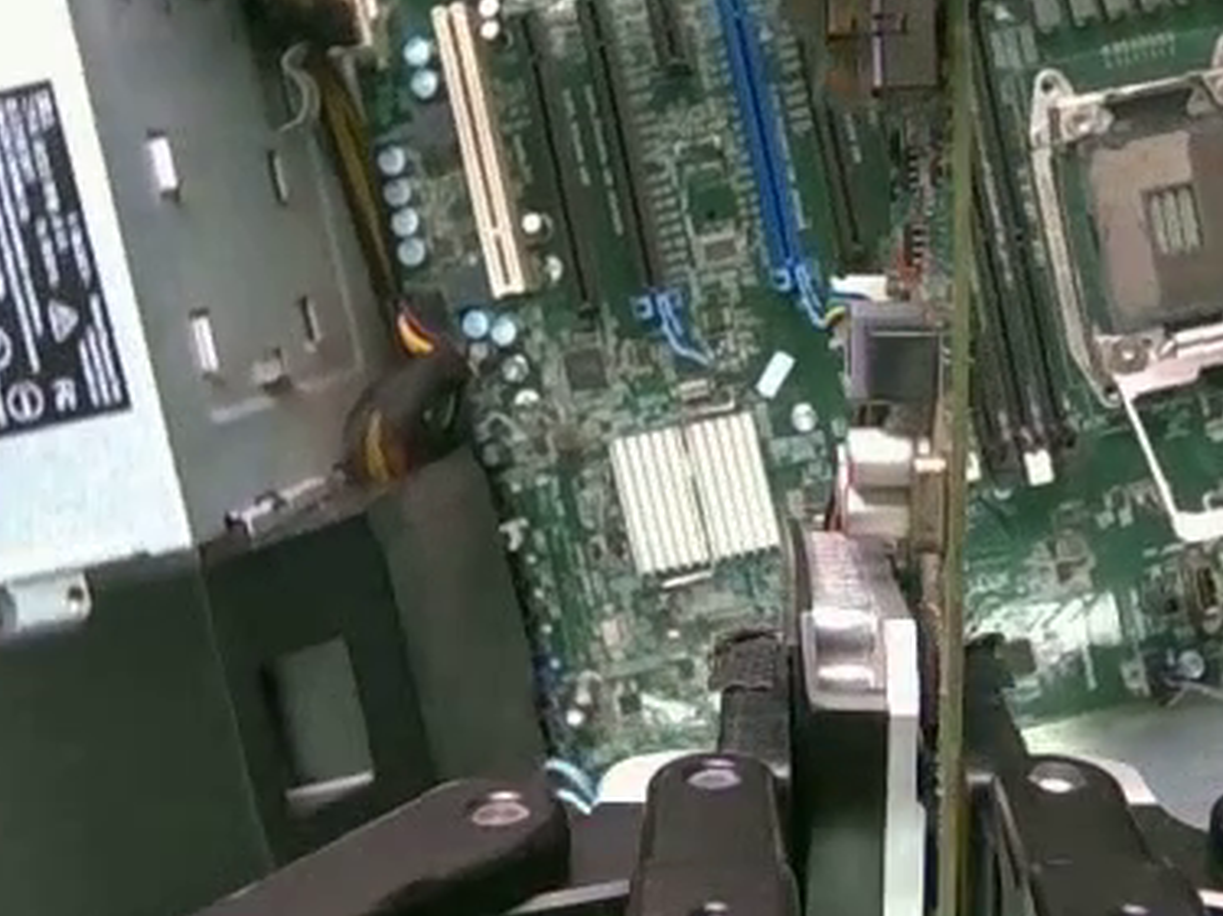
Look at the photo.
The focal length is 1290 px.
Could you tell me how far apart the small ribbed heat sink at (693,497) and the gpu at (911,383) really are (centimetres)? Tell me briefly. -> Roughly 25.6 cm in a straight line.
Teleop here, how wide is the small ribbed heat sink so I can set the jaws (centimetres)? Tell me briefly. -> 4.4 cm, roughly.
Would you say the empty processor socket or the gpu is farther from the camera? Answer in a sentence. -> The farther one is the empty processor socket.
